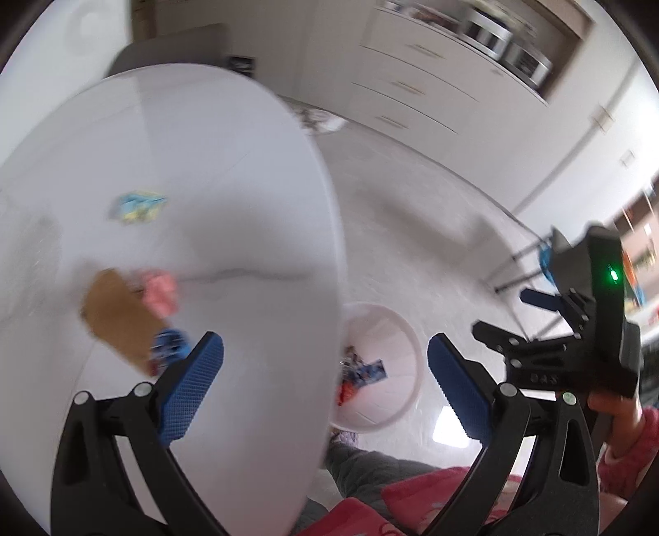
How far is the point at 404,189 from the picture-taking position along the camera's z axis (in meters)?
1.456

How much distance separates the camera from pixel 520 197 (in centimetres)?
147.9

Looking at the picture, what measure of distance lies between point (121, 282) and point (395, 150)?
1.824m

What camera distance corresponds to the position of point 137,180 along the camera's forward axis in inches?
10.03

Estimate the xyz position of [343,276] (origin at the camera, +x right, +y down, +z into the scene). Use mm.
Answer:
(18, 8, 260)

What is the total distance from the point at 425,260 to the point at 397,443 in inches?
35.24

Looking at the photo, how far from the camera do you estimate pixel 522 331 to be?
1.201 m

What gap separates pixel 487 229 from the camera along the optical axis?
4.926ft

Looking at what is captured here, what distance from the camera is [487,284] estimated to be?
128.7 cm

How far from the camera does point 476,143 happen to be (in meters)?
1.368

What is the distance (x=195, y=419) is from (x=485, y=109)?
73.46 inches

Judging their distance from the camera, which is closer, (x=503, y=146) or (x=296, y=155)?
(x=296, y=155)

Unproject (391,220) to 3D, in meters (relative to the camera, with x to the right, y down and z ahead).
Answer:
(0.354, -0.254, 1.318)

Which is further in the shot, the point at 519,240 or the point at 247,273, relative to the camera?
the point at 519,240

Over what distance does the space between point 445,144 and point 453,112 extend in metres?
0.263

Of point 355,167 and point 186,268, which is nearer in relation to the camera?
point 186,268

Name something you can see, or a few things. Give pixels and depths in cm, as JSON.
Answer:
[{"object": "pink crumple", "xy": [161, 289], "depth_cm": 18.7}, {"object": "blue wrapper", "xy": [169, 346], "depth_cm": 15.9}, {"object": "brown scrap", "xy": [120, 318], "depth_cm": 14.1}, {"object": "yellow-blue scrap", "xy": [138, 206], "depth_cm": 22.4}]

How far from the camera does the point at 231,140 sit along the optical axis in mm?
316
